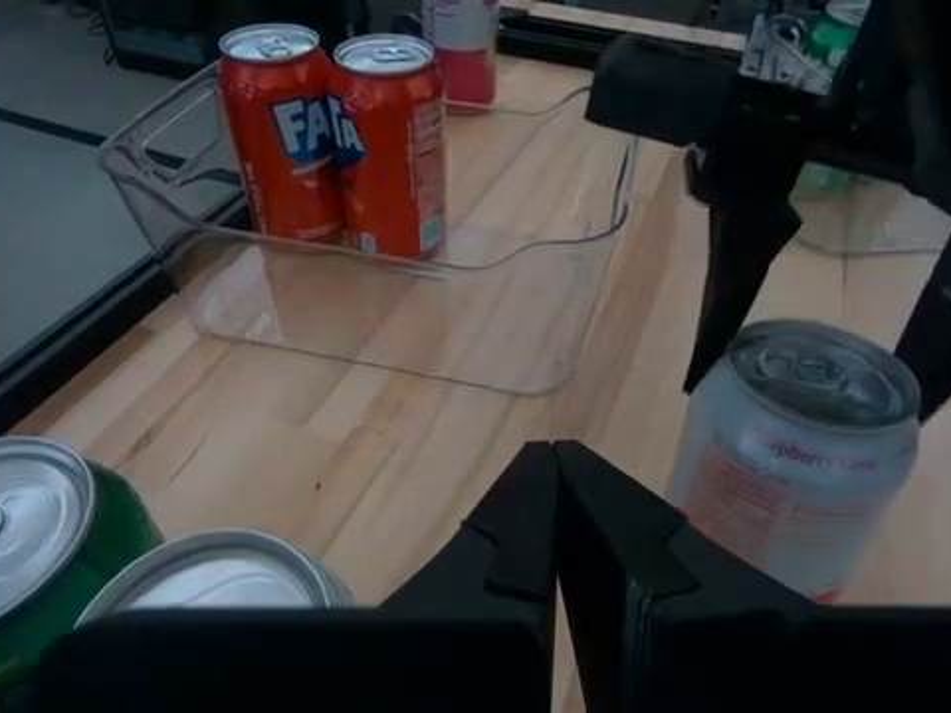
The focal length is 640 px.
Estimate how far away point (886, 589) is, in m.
0.272
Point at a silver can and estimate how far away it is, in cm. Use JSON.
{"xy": [797, 452], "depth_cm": 17.3}
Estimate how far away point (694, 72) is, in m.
0.161
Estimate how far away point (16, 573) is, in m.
0.138
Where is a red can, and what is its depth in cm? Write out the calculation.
Position in the image: (274, 68)
Edges: (232, 138), (329, 129)
Apparent span = sqrt((329 - 232)**2 + (138 - 129)**2) = 97 px
Real span ~ 5.5 cm
Distance from the camera = focal length * real span / apparent span = 640 * 5.5 / 97 = 36.3 cm
